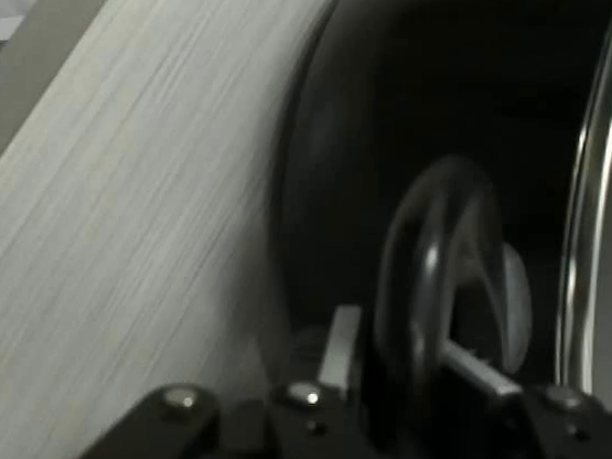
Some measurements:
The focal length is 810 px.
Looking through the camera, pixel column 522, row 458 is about 12.9 cm away.
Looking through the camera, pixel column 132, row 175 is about 23.1 cm away.
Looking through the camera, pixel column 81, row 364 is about 22.3 cm away.
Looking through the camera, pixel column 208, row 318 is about 26.0 cm away.
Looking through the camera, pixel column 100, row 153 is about 22.2 cm away.
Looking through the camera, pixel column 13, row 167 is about 20.2 cm away.
